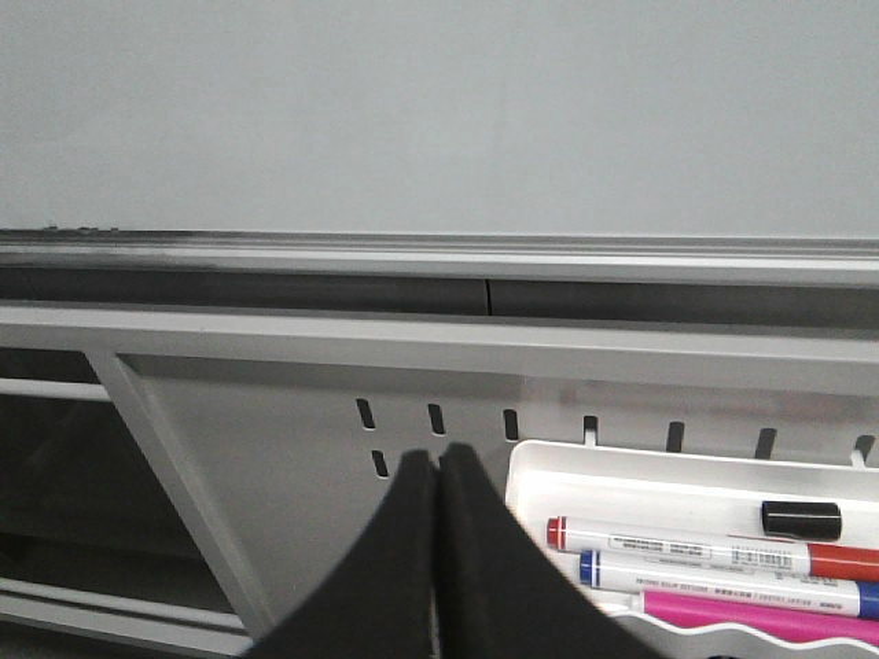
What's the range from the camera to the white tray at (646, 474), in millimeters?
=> 333 millimeters
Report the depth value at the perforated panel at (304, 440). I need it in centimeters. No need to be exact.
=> 39 centimeters
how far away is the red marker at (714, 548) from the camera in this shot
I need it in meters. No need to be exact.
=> 0.30 meters
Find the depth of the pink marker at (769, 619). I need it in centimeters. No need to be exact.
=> 28 centimeters
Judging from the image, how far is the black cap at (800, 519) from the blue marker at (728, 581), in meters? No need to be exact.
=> 0.05 meters
